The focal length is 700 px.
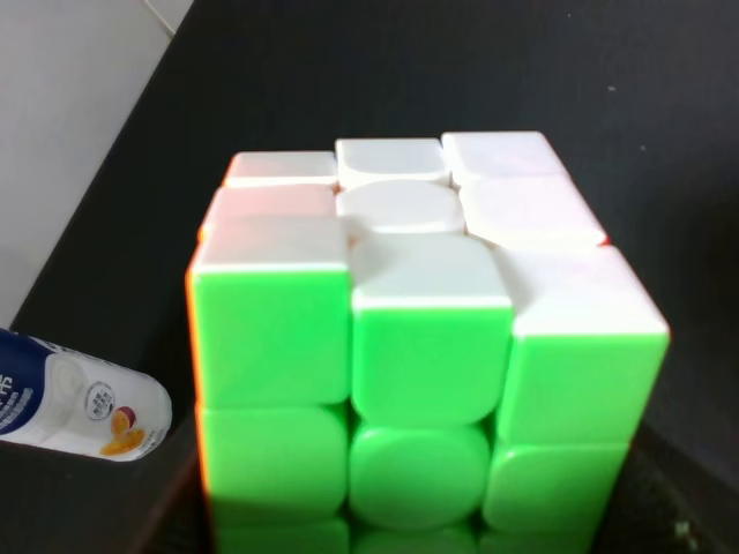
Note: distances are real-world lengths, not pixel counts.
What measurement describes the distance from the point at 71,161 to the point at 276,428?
0.478 metres

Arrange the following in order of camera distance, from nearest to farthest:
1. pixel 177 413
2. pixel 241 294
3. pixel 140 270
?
pixel 241 294 < pixel 177 413 < pixel 140 270

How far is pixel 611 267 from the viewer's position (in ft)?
0.293

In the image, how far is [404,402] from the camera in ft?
0.274

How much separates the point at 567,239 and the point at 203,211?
38.8cm

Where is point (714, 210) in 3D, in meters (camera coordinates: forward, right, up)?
(0.344, 0.167, 0.030)

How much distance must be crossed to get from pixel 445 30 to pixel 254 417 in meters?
0.397

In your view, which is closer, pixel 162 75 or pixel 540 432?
pixel 540 432

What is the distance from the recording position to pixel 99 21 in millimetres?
518

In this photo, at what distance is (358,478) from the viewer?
0.295 ft

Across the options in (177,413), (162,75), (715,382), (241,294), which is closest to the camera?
(241,294)

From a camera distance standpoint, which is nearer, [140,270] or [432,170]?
[432,170]

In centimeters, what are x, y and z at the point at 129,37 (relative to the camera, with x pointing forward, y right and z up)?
(52.8, -17.8, 17.6)

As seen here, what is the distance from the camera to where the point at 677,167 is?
357 mm

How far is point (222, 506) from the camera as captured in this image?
9.2 cm

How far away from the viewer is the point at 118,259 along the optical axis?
1.529 ft

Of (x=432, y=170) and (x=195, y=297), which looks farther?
(x=432, y=170)

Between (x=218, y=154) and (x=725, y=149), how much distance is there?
30.1 centimetres

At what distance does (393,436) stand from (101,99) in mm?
497

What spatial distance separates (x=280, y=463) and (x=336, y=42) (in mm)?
418

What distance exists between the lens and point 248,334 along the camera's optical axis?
0.079m

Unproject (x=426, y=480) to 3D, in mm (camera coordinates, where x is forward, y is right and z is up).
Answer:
(90, 7, -26)

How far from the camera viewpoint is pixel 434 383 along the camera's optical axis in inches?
3.23
